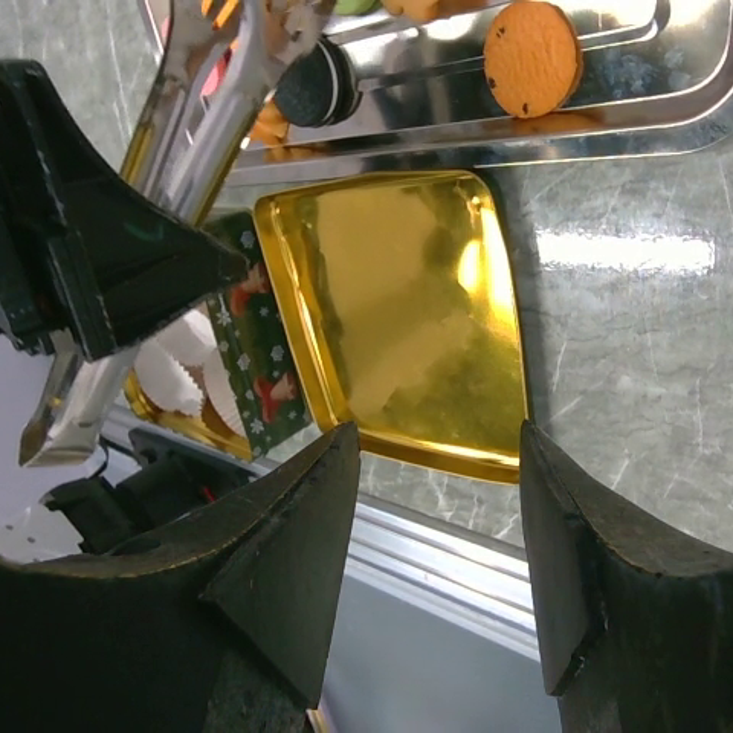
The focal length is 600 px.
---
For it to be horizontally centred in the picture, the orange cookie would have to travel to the left.
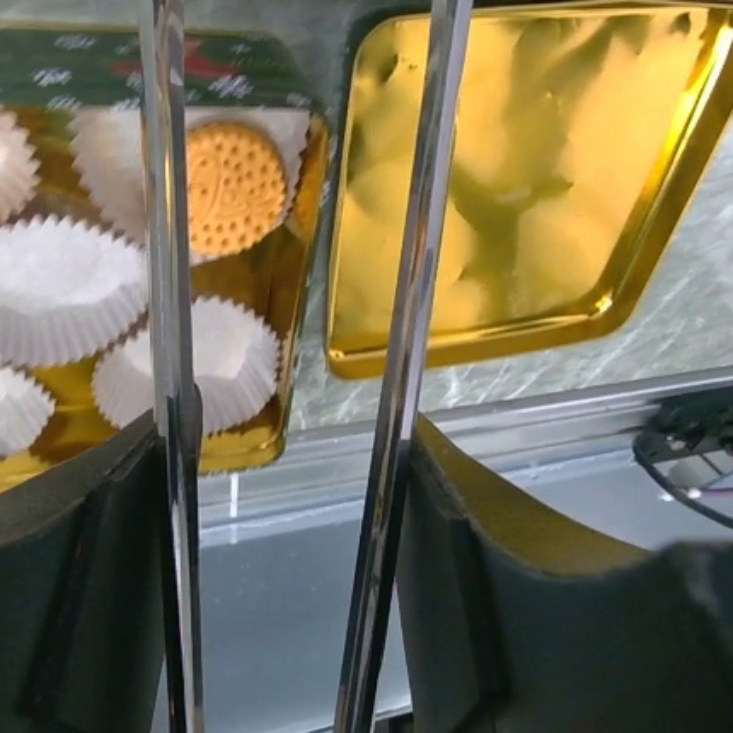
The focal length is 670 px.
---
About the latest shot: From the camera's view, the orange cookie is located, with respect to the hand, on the left.
